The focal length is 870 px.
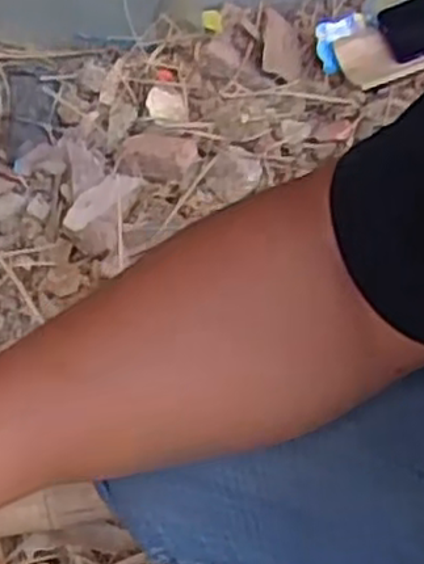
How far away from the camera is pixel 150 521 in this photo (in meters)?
0.463

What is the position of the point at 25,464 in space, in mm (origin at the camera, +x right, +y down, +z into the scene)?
(-79, 78, 362)

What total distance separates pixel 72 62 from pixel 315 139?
314 mm

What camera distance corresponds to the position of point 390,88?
1060 millimetres

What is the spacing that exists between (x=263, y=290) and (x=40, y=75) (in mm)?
800

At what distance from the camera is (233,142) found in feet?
3.367

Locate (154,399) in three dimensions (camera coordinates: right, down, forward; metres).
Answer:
(-0.025, 0.051, 0.371)

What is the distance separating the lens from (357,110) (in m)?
1.054

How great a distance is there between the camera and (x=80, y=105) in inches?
43.10

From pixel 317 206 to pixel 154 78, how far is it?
2.432 ft

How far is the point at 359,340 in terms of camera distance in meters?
0.394

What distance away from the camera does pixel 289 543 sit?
0.447 m

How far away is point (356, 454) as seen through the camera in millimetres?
443

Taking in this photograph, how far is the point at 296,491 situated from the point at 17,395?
0.161 m

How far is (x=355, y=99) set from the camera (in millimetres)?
1062

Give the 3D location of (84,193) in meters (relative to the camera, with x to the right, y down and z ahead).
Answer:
(-0.144, -0.098, 1.003)
